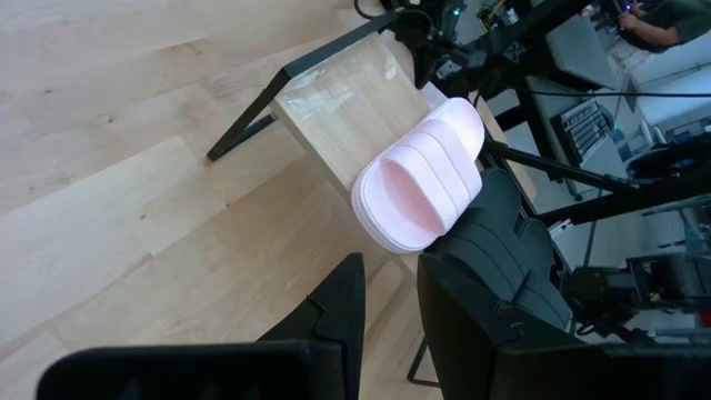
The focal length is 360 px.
How far must the jaws travel forward to reach the level of the pink slide? That'd be 0.209 m.
Right or left: which way to slide the gripper toward the pink slide? My answer: right.
